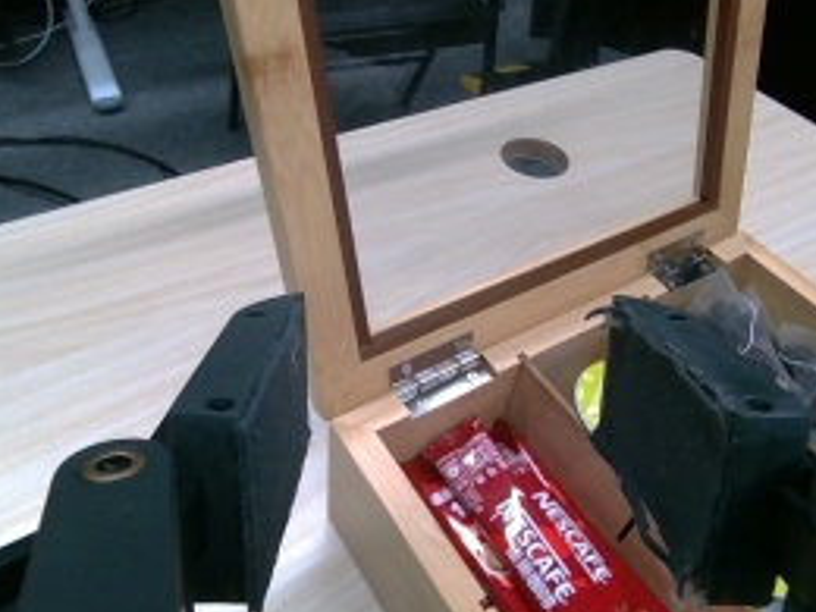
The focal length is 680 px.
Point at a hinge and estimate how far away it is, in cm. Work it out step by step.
Pixel: (431, 378)
Endpoints: (429, 353), (451, 397)
Size in pixels = √((451 - 429)² + (397 - 353)²) = 49 px
Actual size ≈ 1.9 cm
Depth = focal length × actual size / size in pixels = 680 × 1.9 / 49 = 26.4 cm
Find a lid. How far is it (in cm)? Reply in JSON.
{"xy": [437, 161], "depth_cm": 23.5}
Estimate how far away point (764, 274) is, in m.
0.32
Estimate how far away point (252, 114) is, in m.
0.19
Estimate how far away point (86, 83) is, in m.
1.61
